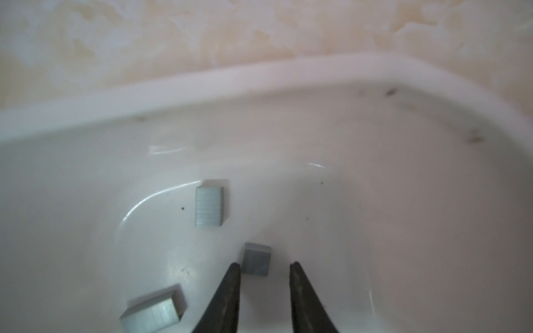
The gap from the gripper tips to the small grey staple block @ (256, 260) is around 0.006 metres.
